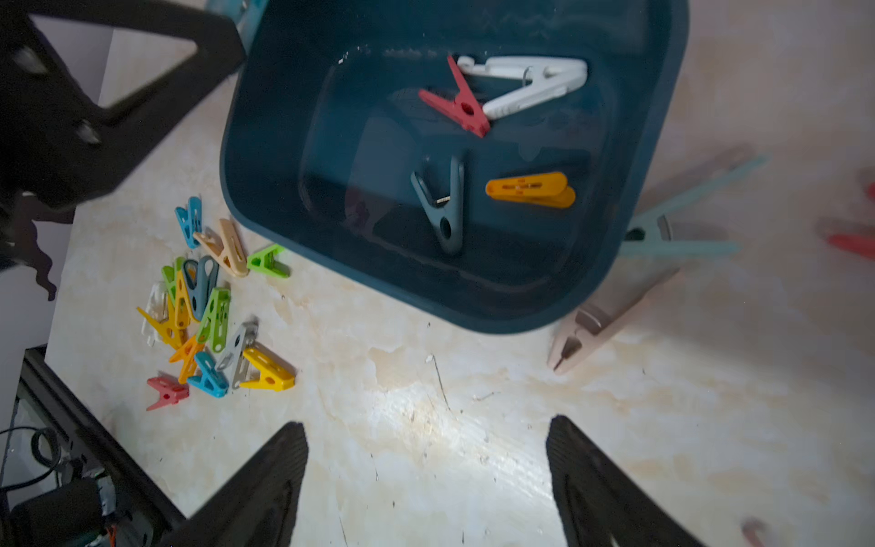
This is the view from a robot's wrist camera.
- Which side would I find the red clothespin located at <463, 110> on relative to my fingers, left or right?
1) left 2) right
- 2
- Which side would I find the blue pin located at <211, 382> on relative to my fingers, left or right?
1) right 2) left
- 2
- Which side would I find the white clothespin located at <557, 74> on relative to my fingers, left or right?
1) left 2) right
- 2
- Which side would I find the orange clothespin located at <545, 188> on relative to my fingers, left or right?
1) left 2) right
- 2
